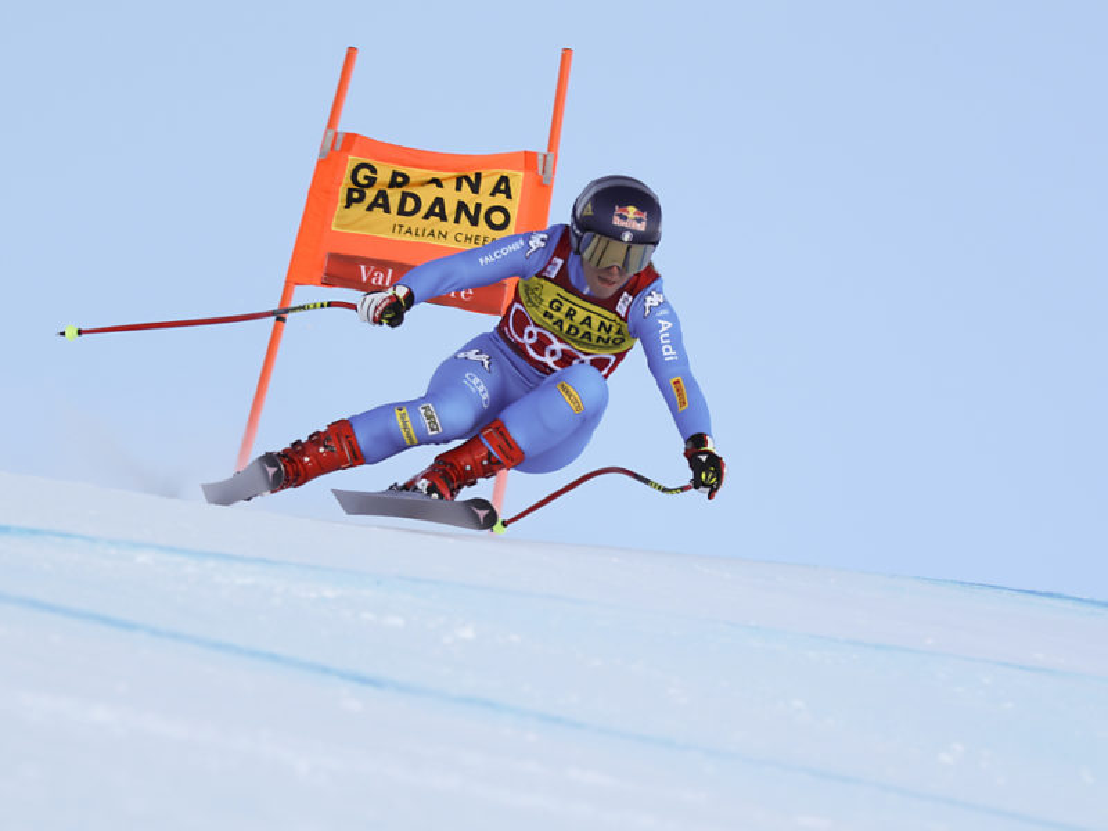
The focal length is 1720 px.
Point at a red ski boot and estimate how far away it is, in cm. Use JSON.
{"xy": [467, 463], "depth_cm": 450.3}
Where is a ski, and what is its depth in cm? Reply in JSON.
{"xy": [418, 507], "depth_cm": 436.0}
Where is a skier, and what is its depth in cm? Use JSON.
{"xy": [521, 359], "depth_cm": 484.6}
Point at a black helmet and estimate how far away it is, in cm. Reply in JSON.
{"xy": [617, 223], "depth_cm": 457.1}
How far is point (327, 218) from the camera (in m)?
6.11
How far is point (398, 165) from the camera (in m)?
6.13
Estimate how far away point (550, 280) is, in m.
4.79
